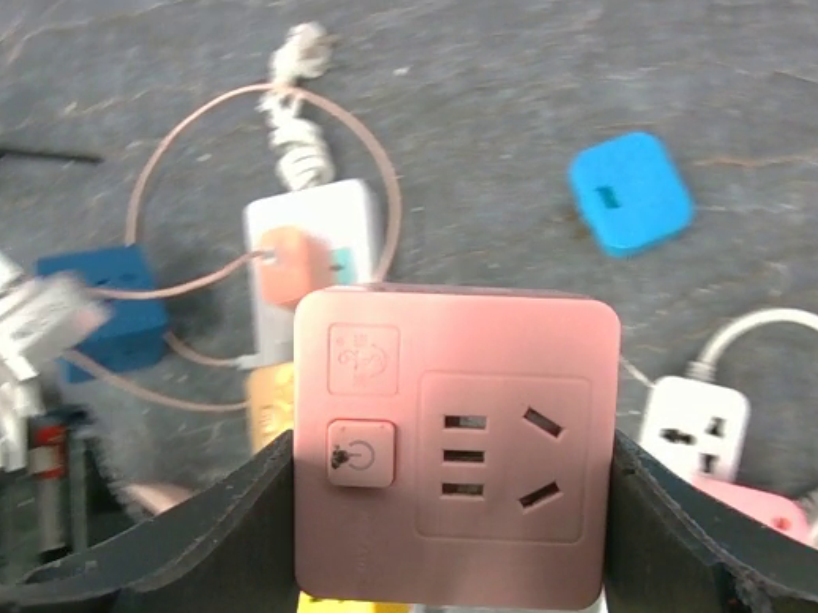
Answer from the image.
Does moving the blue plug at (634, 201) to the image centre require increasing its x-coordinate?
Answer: no
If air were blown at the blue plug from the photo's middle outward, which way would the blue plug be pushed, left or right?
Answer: right
